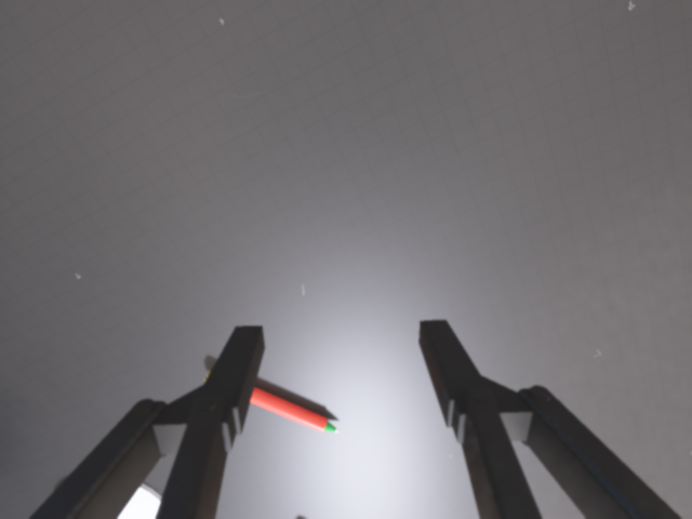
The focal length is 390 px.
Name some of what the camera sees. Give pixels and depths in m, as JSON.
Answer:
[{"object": "pen", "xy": [291, 411], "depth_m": 0.280}]

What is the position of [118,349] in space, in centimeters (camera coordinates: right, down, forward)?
(-15.6, 6.2, 26.8)

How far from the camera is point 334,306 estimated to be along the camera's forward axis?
0.251 meters

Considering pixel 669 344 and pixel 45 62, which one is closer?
pixel 45 62

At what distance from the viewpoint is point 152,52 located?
0.189 metres

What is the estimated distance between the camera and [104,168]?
0.701ft

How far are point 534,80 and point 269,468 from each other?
0.329 meters

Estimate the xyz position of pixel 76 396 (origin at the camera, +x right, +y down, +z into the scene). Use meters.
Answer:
(-0.198, 0.101, 0.287)

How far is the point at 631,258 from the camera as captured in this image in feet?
0.769

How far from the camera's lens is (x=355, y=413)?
29.2 cm

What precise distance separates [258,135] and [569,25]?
15.8 centimetres

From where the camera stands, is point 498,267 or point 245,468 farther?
point 245,468

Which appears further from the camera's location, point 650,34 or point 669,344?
point 669,344

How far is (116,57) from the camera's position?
19.0 cm

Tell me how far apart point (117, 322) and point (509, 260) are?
255mm

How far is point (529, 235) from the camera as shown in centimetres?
22.8

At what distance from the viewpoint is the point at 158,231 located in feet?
0.753

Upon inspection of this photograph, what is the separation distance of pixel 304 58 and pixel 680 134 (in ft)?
0.648
